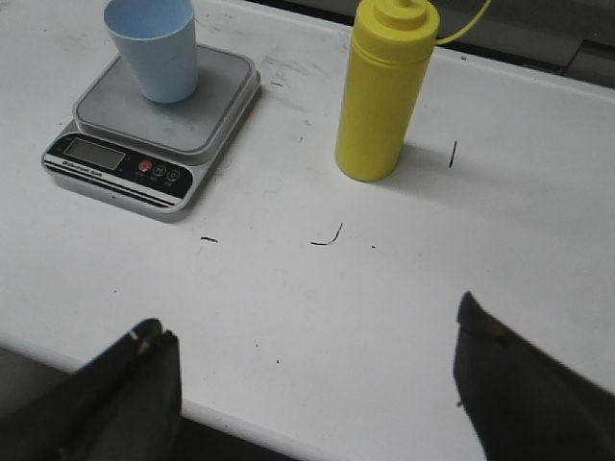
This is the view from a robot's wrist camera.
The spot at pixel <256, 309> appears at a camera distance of 391 mm.
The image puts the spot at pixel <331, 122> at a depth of 509 mm.
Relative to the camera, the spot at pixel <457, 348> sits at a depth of 114 mm.
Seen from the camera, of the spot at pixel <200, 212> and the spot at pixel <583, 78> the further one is the spot at pixel <583, 78>.
